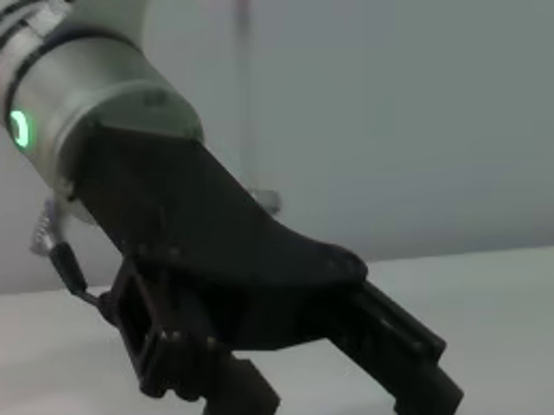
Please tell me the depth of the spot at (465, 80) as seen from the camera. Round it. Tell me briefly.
The camera is 35 inches from the spot at (465, 80).
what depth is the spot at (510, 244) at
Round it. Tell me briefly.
Estimated at 36 inches.
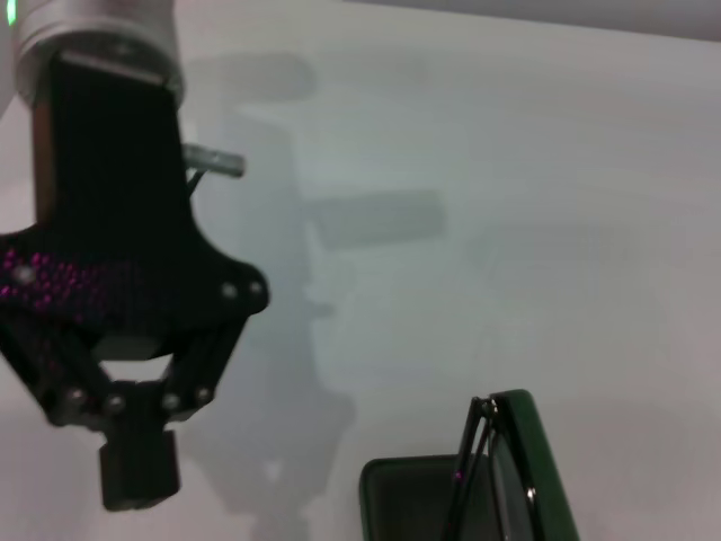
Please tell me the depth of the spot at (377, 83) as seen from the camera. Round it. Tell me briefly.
The camera is 21 inches from the spot at (377, 83).
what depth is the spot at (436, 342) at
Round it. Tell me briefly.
Estimated at 15 inches.
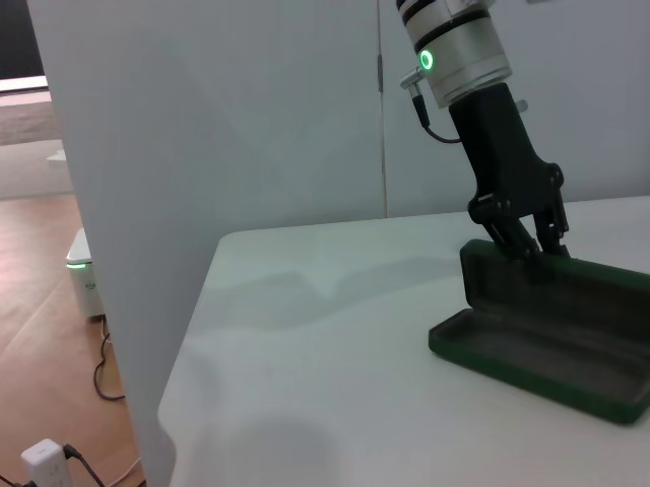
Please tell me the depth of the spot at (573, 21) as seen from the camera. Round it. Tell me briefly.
The camera is 29 inches from the spot at (573, 21).
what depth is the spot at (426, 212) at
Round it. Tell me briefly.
Estimated at 32 inches.
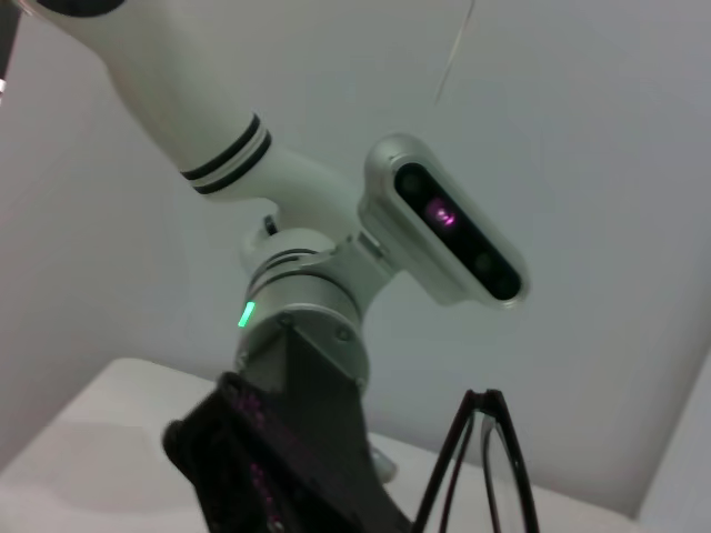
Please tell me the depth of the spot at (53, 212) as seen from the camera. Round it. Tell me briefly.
The camera is 26 inches from the spot at (53, 212).
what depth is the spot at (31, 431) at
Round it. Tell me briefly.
Estimated at 28 inches.
